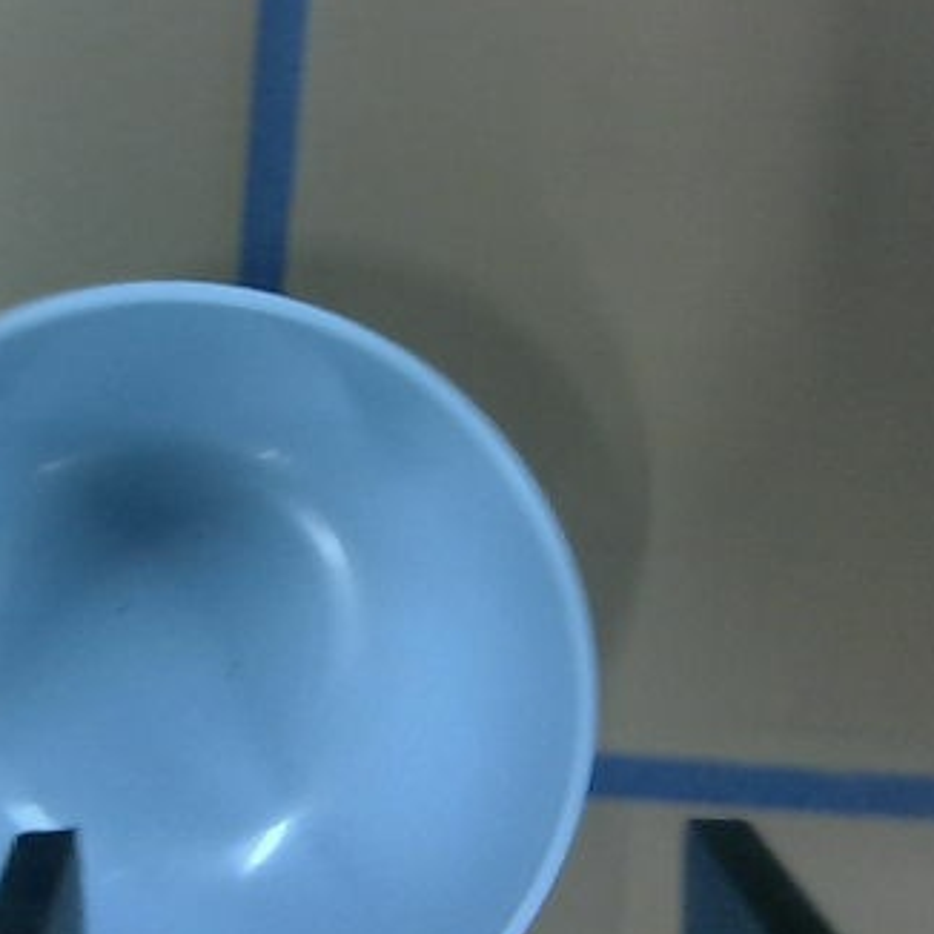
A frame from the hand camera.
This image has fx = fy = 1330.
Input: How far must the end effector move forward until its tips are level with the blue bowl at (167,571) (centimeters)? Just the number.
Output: 10.3
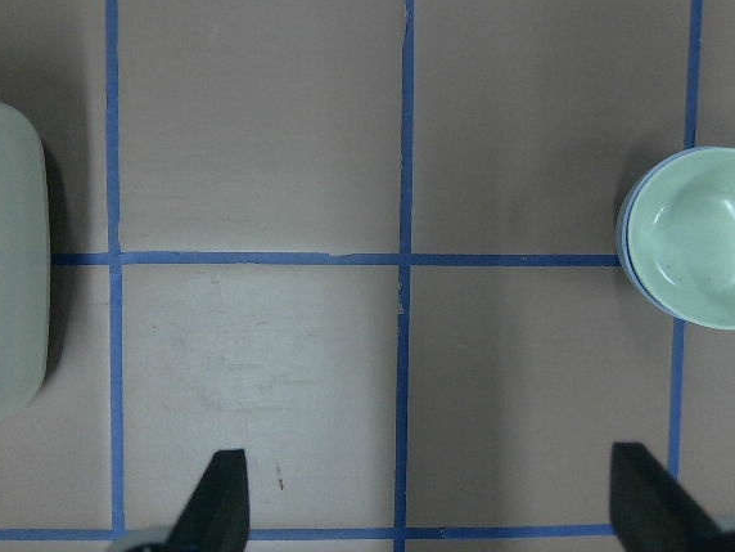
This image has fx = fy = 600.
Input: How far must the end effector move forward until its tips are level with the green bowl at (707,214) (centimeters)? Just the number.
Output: 34.8
